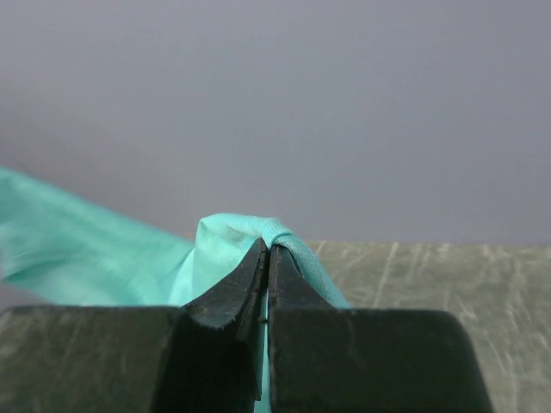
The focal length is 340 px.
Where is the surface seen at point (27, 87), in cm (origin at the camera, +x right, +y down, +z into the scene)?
(-43.6, -20.2, 57.4)

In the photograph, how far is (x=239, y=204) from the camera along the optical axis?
709 mm

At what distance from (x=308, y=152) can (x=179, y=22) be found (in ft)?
0.850

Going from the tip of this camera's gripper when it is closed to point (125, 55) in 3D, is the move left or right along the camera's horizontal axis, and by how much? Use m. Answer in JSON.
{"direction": "left", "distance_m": 0.219}

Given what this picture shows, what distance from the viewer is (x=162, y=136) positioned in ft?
1.955

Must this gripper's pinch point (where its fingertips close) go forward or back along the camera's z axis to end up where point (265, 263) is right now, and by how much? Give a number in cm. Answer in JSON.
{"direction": "back", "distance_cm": 3.6}

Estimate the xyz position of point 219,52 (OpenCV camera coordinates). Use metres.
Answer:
(-0.083, -0.200, 0.445)

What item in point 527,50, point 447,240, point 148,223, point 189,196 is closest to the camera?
point 527,50

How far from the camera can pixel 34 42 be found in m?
0.500

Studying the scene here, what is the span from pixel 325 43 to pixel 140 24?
0.796 feet

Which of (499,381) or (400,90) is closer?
(400,90)

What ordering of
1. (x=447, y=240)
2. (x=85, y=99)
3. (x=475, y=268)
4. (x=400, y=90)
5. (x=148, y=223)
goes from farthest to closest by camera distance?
(x=148, y=223)
(x=447, y=240)
(x=475, y=268)
(x=85, y=99)
(x=400, y=90)

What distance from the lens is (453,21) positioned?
0.355 m

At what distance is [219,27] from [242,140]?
0.607 feet

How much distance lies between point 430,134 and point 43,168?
0.814 metres

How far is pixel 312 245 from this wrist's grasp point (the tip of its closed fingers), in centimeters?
59.6

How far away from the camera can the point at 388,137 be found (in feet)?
1.612

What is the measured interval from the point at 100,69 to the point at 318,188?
400 mm

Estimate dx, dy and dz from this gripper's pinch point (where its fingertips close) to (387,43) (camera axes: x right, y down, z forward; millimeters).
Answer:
(127, -205, 239)

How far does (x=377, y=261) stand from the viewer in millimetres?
672

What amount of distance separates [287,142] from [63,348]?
1.719 ft

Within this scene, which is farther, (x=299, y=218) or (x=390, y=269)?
(x=299, y=218)

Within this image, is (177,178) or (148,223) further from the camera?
(148,223)

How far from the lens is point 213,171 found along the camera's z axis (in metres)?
0.642

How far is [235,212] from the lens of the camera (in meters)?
0.738

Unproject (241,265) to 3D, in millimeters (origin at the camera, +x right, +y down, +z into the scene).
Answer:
(-13, 19, 109)

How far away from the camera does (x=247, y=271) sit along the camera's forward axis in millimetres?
102
